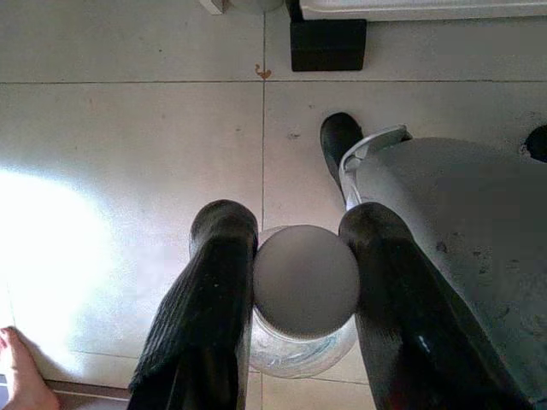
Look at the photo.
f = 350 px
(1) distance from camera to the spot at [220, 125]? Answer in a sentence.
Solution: The distance between the lens and the spot at [220, 125] is 63.0 cm.
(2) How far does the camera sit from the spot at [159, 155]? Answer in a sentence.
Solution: The spot at [159, 155] sits 65.1 cm from the camera.
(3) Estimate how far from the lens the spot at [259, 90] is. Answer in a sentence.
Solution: The distance between the lens and the spot at [259, 90] is 60.8 cm.
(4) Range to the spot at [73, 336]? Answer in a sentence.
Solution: The estimated depth of the spot at [73, 336] from the camera is 76.8 cm.
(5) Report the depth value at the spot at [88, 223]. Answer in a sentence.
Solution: The depth at the spot at [88, 223] is 70.9 cm.
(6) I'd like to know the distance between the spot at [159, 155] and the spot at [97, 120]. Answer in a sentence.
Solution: The Euclidean distance from the spot at [159, 155] to the spot at [97, 120] measures 13.9 cm.
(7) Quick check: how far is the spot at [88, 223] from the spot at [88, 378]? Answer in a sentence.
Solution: The distance from the spot at [88, 223] to the spot at [88, 378] is 36.6 cm.
